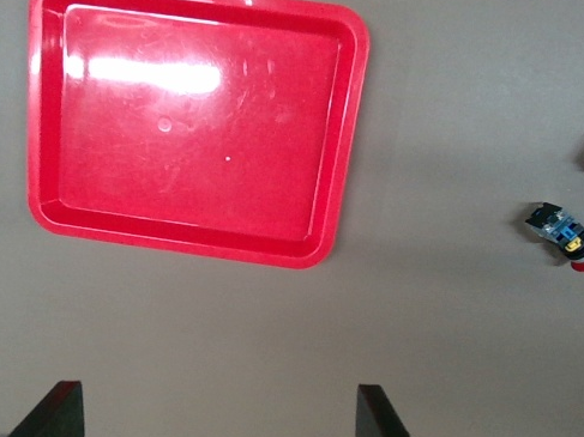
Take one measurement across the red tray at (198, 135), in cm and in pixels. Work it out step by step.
Actual size ≈ 33.2 cm
Opposite edges: (28, 97), (351, 142)
Size in the image = √((351 − 28)² + (142 − 97)²) = 326 px
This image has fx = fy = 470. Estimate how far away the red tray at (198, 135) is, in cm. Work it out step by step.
Depth = focal length × actual size ÷ size in the image = 470 × 33.2 ÷ 326 = 47.9 cm
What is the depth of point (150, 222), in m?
0.53
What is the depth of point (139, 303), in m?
0.56
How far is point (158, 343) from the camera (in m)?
0.57
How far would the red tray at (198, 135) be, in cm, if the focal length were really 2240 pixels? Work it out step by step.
Depth = focal length × actual size ÷ size in the image = 2240 × 33.2 ÷ 326 = 228.1 cm
